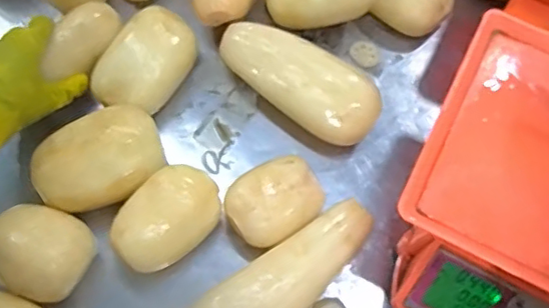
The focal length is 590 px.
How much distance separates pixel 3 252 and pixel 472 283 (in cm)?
40.9

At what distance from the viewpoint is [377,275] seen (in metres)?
0.605

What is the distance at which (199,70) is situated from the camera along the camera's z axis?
65.6 cm

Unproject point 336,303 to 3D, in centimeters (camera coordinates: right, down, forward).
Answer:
(6.0, 14.6, 57.4)

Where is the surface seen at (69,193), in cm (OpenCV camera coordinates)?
(-19.2, 3.7, 55.2)

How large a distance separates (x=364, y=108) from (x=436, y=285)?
0.613ft

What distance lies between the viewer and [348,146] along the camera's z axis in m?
0.629

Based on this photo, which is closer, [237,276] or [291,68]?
[237,276]

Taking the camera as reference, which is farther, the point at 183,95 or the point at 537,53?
the point at 183,95

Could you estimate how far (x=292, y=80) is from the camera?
0.593 metres

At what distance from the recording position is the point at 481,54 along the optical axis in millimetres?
540

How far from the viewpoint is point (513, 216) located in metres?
0.496

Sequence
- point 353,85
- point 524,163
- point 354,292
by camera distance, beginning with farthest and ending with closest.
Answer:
point 354,292, point 353,85, point 524,163

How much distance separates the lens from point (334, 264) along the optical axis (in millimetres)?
542

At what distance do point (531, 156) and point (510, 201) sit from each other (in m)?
0.046

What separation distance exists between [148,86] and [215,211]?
0.151 metres

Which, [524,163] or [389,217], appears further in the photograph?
[389,217]

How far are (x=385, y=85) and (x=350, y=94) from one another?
8.7 centimetres

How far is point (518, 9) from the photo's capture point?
2.008 ft

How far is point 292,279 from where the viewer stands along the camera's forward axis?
525 mm

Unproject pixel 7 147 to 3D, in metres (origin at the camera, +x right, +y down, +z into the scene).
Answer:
(-0.269, -0.007, 0.592)

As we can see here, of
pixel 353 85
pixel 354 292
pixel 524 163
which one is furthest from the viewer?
pixel 354 292

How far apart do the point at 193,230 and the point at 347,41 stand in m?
0.289
